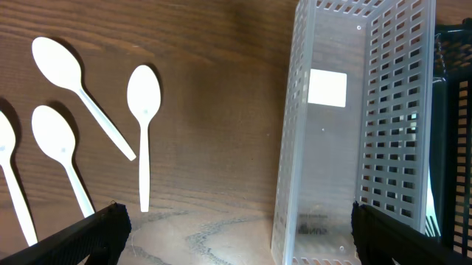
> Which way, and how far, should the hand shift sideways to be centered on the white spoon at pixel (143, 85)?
Left 11.1 centimeters
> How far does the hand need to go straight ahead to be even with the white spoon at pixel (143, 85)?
20.9 centimeters
